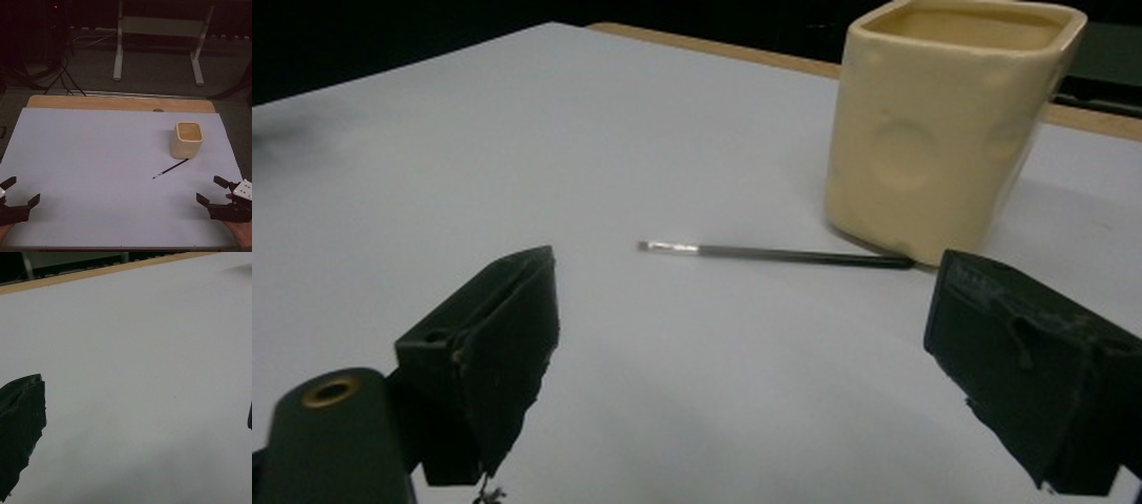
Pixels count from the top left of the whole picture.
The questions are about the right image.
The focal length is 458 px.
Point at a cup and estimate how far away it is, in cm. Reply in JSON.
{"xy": [945, 116], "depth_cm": 18.8}
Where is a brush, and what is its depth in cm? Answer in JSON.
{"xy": [777, 253], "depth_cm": 25.5}
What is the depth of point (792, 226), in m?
0.278
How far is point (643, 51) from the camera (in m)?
0.552
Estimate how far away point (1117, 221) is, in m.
0.262
